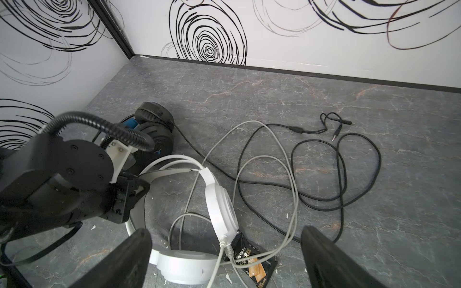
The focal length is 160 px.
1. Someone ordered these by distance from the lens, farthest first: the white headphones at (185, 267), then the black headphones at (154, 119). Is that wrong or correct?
Wrong.
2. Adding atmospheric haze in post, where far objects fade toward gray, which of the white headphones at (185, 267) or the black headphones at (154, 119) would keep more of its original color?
The white headphones.
